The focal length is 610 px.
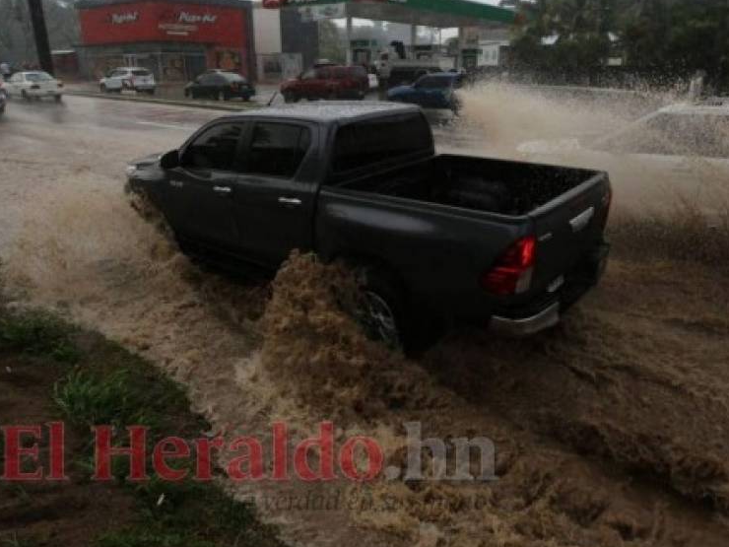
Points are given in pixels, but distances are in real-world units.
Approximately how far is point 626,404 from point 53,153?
14.7 meters

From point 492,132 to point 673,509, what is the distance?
13.0 m

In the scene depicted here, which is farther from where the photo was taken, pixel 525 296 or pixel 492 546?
pixel 525 296

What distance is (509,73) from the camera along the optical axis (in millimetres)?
35279

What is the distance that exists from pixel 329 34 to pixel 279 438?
82.1 m

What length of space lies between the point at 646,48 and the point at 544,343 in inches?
1211

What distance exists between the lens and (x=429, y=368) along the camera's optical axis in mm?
4602

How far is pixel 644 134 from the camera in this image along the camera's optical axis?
6.82m

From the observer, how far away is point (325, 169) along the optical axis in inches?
178

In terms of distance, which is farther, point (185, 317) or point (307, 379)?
point (185, 317)

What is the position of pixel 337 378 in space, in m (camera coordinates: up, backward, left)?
(-0.74, -4.25, 0.19)

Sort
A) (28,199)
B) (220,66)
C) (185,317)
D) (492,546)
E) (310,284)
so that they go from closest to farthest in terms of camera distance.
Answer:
(492,546) < (310,284) < (185,317) < (28,199) < (220,66)

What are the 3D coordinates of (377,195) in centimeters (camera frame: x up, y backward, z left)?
(54, -419, -9)

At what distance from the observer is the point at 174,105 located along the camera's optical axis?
2736 cm

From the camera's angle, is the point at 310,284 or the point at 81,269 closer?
the point at 310,284

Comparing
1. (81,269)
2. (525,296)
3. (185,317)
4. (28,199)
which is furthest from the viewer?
(28,199)

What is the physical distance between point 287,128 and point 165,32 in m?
43.8

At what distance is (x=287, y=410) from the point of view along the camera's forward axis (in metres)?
4.15

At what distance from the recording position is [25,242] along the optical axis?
743 cm

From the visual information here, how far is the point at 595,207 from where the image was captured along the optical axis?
445 centimetres

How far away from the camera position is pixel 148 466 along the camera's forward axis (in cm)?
351

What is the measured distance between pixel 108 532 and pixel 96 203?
625 cm

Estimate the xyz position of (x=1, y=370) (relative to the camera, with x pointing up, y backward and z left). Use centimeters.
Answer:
(-70, -446, 265)
